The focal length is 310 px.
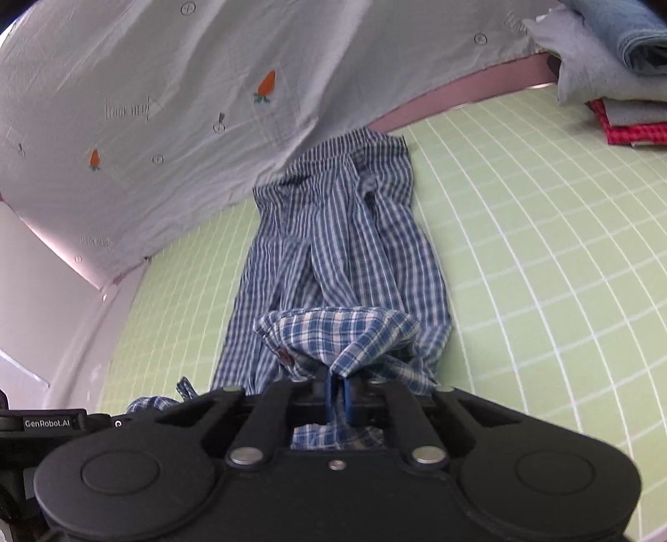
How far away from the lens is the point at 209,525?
0.035 m

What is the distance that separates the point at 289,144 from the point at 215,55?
9.84 inches

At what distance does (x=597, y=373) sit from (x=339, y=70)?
585 millimetres

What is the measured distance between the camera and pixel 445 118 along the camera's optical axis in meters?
0.501

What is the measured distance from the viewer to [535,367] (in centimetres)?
20.5

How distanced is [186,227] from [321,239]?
22.04 inches

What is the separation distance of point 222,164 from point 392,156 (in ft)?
1.299

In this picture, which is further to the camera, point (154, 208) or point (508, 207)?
point (154, 208)

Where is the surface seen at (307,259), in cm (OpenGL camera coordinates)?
(-3.7, 3.2, -33.8)

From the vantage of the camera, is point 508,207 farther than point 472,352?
Yes

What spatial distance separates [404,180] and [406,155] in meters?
0.092

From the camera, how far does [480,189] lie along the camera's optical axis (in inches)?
13.75

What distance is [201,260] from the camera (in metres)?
0.591

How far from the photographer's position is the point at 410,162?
0.454m

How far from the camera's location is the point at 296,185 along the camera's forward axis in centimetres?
54.8

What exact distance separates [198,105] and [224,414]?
65.1cm

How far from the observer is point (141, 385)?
44.2cm

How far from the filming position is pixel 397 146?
1.483ft

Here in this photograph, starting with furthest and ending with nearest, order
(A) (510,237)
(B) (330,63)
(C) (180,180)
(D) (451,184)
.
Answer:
(C) (180,180) → (B) (330,63) → (D) (451,184) → (A) (510,237)

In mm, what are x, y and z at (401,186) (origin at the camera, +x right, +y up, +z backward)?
(80, 135, -385)

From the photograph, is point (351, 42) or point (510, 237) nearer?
point (510, 237)

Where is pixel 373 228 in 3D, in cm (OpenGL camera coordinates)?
(3.6, 6.5, -32.8)

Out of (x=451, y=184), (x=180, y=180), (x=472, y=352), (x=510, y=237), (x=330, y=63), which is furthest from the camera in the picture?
(x=180, y=180)
